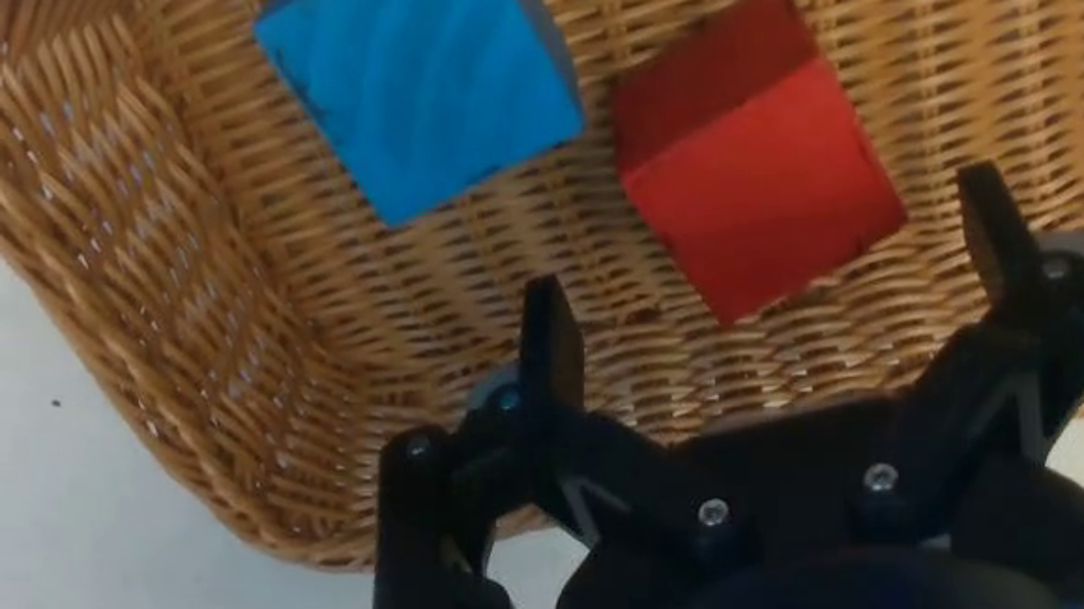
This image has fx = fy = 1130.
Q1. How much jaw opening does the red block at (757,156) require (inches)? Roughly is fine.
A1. 2in

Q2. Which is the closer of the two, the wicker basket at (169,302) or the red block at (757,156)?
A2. The red block

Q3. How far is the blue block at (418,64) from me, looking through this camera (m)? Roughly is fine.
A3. 0.24m

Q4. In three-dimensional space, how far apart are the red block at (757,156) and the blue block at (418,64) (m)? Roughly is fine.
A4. 0.07m

